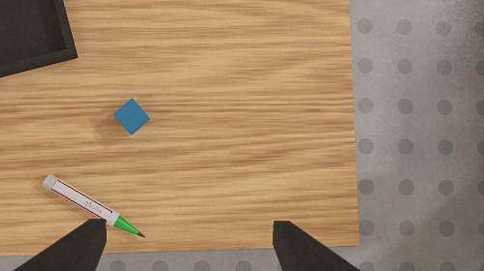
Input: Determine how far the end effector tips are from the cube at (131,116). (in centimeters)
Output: 26.7 cm
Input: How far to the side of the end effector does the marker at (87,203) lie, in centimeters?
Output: 11.1 cm left
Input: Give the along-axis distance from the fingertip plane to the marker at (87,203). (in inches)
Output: 9.6 in
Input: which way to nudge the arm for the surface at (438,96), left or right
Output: right
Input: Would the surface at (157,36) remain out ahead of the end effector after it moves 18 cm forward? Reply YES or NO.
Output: YES
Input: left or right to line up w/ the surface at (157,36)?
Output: left
